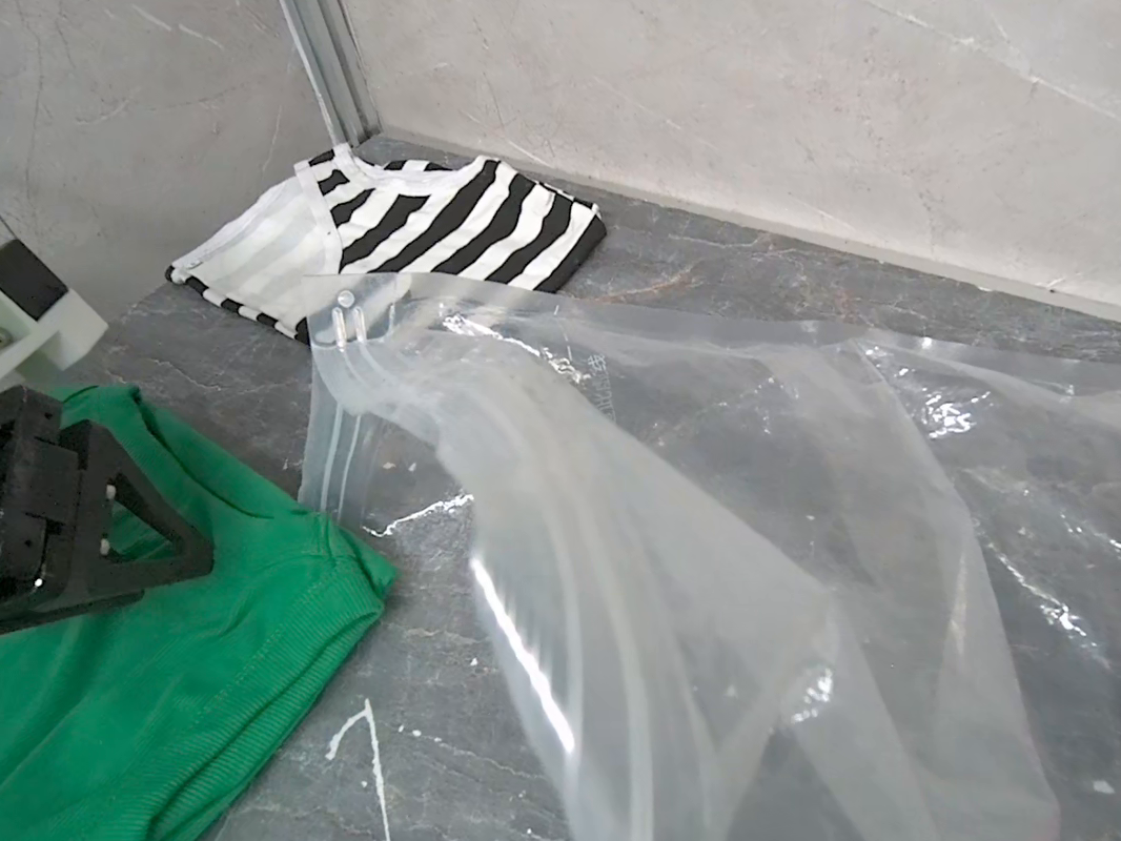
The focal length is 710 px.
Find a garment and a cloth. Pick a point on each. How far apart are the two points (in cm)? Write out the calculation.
Garment: pixel (353, 219), depth ≈ 50.9 cm
Cloth: pixel (59, 749), depth ≈ 27.5 cm
Gap across the image ≈ 26.9 cm
Depth gap = 50.9 − 27.5 = 23.4 cm
Total distance = √(gap across the image² + depth gap²) = √(26.9² + 23.4²) = 35.7 cm
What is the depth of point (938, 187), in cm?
44.5
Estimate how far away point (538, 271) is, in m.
0.460
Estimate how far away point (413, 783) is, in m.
0.274
